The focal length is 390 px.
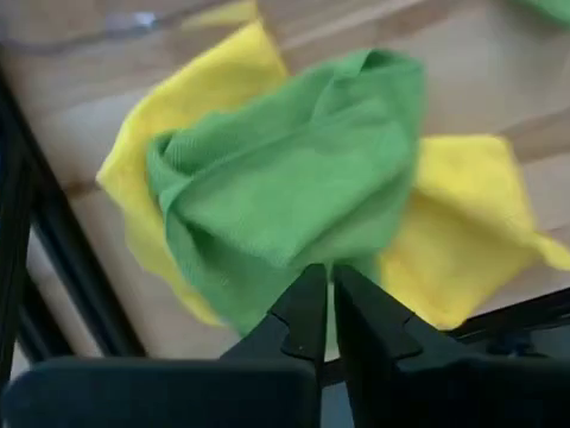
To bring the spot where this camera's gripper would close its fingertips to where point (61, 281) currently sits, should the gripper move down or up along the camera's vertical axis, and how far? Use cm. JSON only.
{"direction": "down", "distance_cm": 2.9}

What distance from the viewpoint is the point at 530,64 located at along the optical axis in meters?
0.241

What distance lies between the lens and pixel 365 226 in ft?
0.733

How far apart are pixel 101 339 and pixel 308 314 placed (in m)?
0.275

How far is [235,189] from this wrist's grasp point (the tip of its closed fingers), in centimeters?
10.3

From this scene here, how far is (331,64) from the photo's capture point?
0.728 feet

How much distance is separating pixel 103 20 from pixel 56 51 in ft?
0.124

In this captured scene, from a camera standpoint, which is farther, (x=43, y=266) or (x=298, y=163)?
(x=43, y=266)

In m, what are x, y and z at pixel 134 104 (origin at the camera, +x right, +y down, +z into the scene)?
(-0.100, -0.073, 0.258)

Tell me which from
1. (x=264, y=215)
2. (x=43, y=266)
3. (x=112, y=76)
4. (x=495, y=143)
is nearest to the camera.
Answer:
(x=264, y=215)

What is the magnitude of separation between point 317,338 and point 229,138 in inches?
6.53

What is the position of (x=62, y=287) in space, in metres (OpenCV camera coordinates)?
(-0.165, 0.054, 0.288)

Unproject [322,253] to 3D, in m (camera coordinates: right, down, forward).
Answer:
(0.021, 0.023, 0.218)

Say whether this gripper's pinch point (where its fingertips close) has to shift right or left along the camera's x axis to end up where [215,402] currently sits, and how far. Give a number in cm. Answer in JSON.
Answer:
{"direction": "left", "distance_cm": 2.0}

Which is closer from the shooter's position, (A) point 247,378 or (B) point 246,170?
(A) point 247,378

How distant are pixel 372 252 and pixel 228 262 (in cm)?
8.6

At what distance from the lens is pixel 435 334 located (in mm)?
66

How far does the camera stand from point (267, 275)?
225 mm

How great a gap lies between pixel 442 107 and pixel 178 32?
0.177 metres

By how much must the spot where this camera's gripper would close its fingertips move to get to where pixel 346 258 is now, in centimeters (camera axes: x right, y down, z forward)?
(2.2, 0.7, 11.9)

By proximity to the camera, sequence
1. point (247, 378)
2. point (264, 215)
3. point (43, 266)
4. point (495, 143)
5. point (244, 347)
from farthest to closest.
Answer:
point (43, 266), point (495, 143), point (264, 215), point (244, 347), point (247, 378)

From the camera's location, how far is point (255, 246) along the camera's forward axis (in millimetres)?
200

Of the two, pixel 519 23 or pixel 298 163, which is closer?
pixel 298 163

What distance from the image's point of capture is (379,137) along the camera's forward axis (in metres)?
0.213

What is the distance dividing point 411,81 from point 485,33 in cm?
6.3

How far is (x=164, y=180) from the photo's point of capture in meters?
0.211

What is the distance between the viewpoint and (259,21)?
24.0cm
